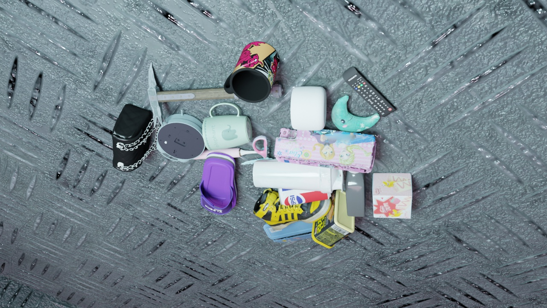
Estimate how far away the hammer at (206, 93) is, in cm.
88.8
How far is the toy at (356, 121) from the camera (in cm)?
87.4
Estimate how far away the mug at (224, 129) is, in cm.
94.2
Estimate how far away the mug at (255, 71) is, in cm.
80.3
